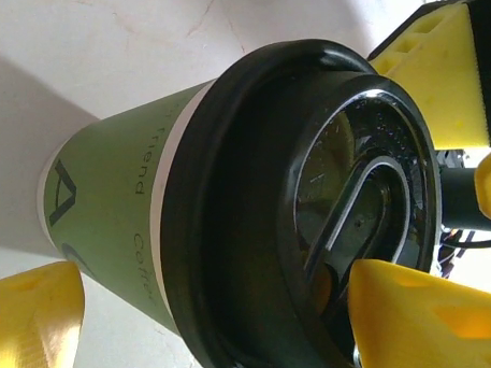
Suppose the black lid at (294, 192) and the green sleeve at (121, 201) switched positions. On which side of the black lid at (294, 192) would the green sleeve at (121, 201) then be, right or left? right
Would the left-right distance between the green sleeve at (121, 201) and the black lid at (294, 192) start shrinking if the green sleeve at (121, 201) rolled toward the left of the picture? no
